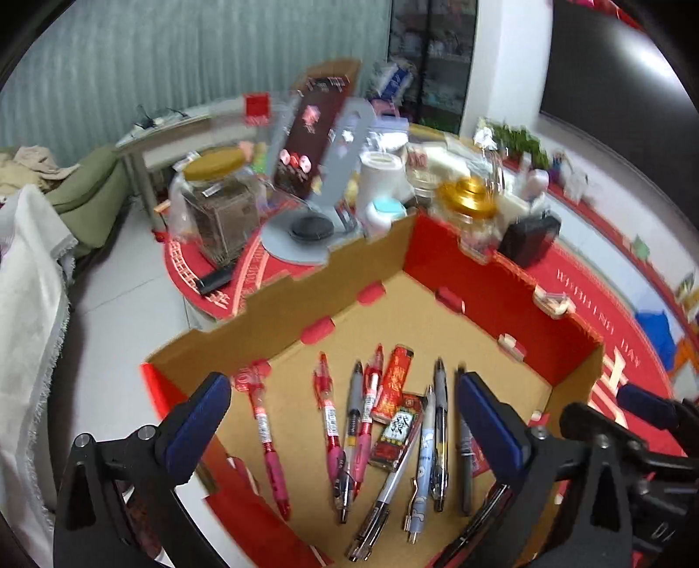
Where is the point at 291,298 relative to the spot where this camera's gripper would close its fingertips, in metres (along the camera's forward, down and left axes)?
(0.082, -0.034, 0.041)

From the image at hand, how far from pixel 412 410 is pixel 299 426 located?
0.092 metres

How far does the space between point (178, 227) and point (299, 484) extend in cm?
52.0

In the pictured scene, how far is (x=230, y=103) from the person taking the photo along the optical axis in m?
0.355

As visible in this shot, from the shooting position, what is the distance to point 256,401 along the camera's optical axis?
202 millimetres

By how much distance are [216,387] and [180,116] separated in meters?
1.307

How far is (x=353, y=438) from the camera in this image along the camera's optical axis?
184mm

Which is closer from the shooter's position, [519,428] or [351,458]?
[519,428]

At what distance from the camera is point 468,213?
0.992ft

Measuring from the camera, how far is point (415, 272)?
31.3 centimetres

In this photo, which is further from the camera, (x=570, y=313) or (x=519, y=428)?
(x=570, y=313)

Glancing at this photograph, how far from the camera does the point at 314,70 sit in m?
1.288

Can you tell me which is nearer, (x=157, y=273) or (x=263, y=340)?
(x=263, y=340)

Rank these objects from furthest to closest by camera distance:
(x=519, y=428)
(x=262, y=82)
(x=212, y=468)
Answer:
1. (x=262, y=82)
2. (x=212, y=468)
3. (x=519, y=428)

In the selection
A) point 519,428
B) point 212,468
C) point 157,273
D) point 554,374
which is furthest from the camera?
point 157,273

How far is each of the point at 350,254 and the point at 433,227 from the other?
100 mm

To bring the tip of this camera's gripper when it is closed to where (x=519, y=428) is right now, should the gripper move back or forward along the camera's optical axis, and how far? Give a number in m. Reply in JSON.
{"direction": "back", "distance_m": 0.066}

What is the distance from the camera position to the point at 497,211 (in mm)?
313

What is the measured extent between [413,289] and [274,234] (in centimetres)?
20.9

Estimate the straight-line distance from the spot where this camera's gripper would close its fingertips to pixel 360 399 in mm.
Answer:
92

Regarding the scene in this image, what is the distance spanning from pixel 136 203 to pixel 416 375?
6.636 ft

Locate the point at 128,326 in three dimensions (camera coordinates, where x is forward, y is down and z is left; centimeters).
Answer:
(74.4, 10.3, 78.2)

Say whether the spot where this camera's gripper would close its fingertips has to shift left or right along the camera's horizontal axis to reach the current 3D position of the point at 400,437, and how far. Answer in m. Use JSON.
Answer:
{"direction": "right", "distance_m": 0.043}

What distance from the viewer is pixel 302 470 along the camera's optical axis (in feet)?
0.572

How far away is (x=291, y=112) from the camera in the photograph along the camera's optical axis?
289mm

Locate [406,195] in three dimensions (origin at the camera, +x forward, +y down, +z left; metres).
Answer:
(0.366, -0.150, -0.093)

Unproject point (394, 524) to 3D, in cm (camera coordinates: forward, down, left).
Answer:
(14.5, 16.9, -3.8)
